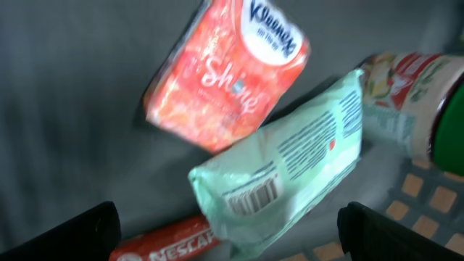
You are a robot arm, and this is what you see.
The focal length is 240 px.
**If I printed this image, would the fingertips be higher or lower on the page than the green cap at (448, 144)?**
Lower.

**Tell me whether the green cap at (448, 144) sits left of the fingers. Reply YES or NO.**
NO.

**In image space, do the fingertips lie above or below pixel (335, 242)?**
Above.

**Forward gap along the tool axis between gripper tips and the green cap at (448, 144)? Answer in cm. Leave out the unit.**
3.9

